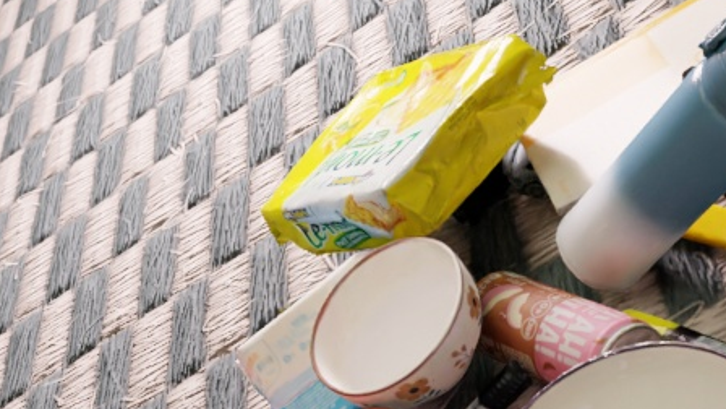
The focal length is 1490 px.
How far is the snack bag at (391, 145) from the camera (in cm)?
106.8
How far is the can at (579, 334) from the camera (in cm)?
92.2
